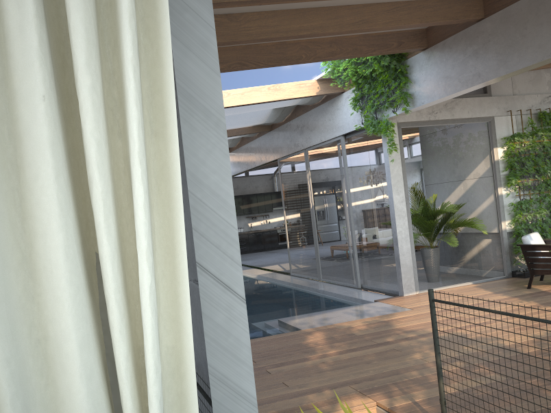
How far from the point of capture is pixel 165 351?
1707 mm

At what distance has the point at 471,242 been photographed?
9.65 metres

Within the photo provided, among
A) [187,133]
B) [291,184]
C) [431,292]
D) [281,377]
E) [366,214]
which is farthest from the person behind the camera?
[291,184]

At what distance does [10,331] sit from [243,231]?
22.5m

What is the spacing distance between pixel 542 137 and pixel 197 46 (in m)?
9.39

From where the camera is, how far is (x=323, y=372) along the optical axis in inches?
217

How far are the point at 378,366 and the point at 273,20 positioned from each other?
3.48 metres

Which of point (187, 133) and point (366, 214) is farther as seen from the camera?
point (366, 214)

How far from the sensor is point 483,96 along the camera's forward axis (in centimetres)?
979

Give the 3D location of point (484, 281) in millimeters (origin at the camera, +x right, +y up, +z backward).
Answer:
(3366, -1212, -9655)

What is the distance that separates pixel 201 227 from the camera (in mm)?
1815

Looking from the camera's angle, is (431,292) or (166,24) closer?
(166,24)

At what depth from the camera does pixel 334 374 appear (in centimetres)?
540

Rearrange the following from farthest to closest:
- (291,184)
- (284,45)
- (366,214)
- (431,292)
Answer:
(291,184)
(366,214)
(284,45)
(431,292)

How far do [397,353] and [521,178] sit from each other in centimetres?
522

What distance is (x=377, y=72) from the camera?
27.6 ft

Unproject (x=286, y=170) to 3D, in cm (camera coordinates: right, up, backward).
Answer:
(26, 80, -1370)

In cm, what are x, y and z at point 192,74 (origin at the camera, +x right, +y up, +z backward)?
(-25, 39, -183)

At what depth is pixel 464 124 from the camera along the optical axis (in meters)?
9.70

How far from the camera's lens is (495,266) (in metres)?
9.77

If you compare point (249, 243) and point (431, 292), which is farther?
point (249, 243)

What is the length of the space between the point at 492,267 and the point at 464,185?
1.41 m

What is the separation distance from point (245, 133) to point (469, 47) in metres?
7.76
